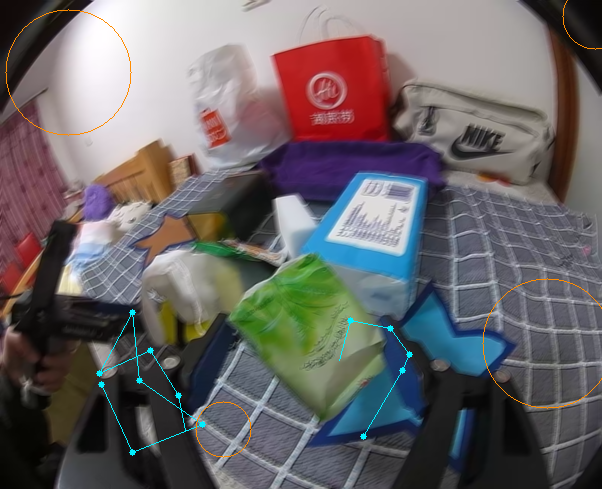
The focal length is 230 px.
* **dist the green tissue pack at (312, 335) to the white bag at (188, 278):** 147 millimetres.
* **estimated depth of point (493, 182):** 317 millimetres.
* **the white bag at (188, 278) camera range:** 193 millimetres.
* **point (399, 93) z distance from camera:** 382 millimetres.
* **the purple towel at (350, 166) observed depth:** 427 millimetres.
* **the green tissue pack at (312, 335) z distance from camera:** 98 millimetres.
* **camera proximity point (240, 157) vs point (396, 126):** Point (396, 126).
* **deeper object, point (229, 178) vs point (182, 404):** Point (229, 178).
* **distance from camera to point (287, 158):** 499 millimetres.
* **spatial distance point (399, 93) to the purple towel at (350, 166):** 215 millimetres.
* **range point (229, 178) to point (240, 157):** 230 millimetres.
